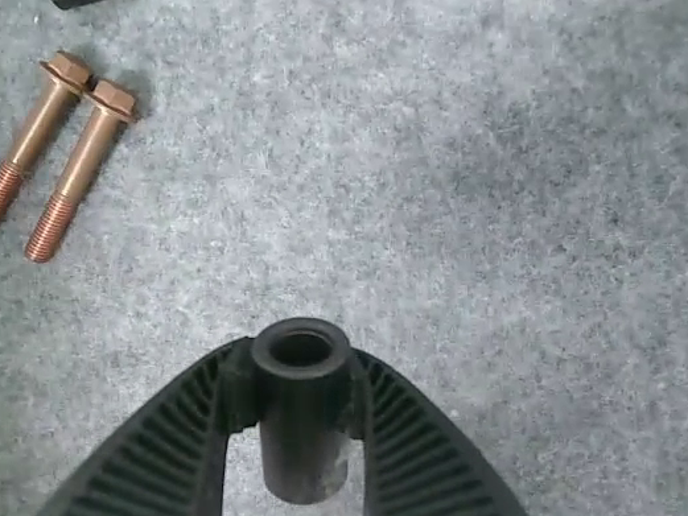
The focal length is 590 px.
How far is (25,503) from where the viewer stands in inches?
9.34

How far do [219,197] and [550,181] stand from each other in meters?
0.120

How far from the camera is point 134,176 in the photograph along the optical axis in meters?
0.228

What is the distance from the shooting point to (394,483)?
9.1cm

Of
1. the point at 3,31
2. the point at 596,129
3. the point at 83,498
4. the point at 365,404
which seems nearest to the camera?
the point at 83,498

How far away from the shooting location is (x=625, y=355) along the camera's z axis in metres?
0.208

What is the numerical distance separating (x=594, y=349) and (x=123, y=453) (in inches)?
6.67

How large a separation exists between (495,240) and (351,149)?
0.201 ft

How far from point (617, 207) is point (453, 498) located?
0.153 meters

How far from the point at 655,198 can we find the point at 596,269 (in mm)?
31

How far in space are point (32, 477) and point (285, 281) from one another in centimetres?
13.0

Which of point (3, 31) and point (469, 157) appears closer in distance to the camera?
point (469, 157)

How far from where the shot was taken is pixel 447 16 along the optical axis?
212 millimetres

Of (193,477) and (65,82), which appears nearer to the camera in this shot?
(193,477)

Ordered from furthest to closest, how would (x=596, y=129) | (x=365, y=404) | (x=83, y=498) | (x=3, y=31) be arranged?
(x=3, y=31)
(x=596, y=129)
(x=365, y=404)
(x=83, y=498)

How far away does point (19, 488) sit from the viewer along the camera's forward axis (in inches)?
9.34

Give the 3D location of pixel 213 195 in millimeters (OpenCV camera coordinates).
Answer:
(-49, -23, 224)

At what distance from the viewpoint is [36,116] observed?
0.725 ft

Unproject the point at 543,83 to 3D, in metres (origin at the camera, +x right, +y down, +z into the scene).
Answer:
(0.069, -0.060, 0.209)

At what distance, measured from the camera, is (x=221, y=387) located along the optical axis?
0.113 meters

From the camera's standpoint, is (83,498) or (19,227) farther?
(19,227)

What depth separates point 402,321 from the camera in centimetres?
21.7

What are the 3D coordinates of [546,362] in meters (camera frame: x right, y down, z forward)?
(0.071, 0.037, 0.211)
